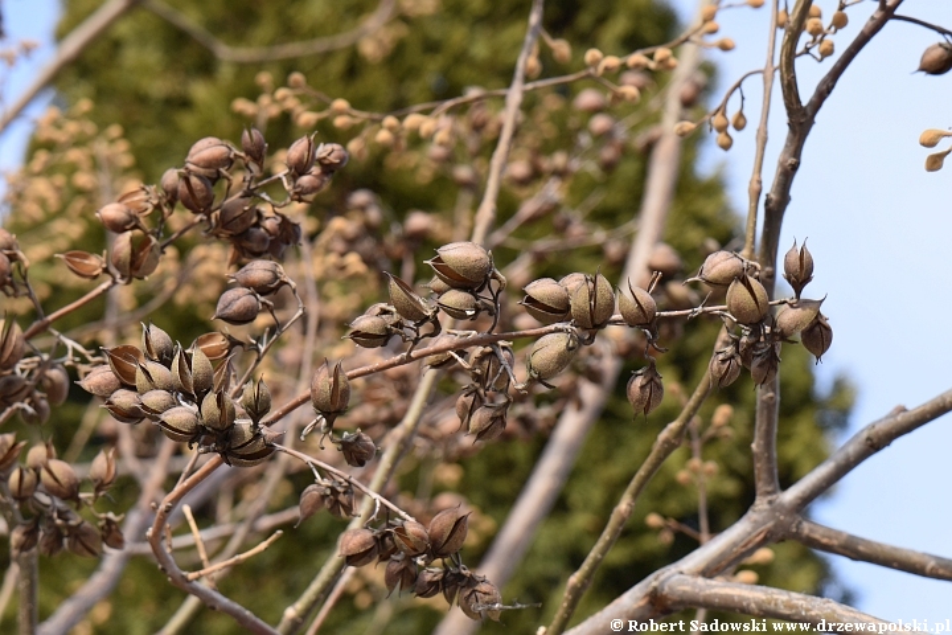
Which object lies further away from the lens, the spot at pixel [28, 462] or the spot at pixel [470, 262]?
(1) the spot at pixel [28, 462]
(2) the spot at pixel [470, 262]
1
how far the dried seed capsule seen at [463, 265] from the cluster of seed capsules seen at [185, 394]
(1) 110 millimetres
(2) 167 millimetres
2
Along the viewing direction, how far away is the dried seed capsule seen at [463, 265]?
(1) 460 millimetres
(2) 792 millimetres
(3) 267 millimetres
2
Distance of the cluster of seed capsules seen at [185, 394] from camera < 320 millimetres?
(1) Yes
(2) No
2
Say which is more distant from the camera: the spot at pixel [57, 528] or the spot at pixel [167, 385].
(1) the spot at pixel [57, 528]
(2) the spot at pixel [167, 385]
1
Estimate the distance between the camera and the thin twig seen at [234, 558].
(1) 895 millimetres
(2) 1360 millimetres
1
